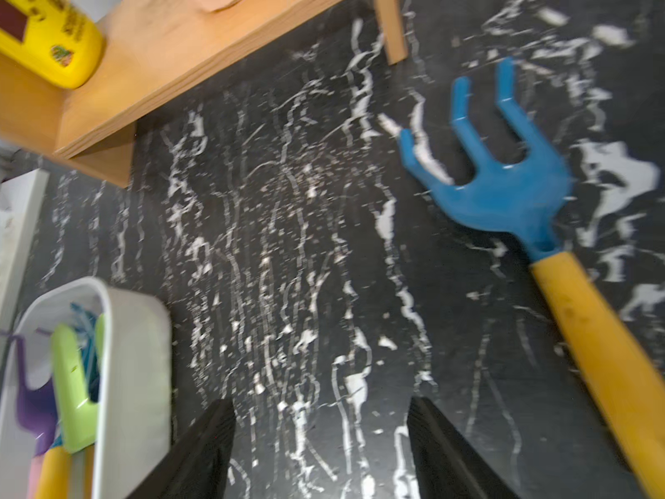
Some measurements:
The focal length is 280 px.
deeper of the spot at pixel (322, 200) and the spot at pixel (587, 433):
The spot at pixel (322, 200)
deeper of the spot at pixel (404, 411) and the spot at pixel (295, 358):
The spot at pixel (295, 358)
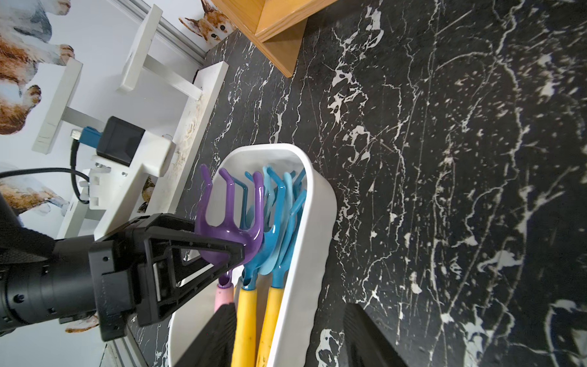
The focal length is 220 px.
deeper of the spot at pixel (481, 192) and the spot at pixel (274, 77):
The spot at pixel (274, 77)
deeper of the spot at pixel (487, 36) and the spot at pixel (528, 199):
The spot at pixel (487, 36)
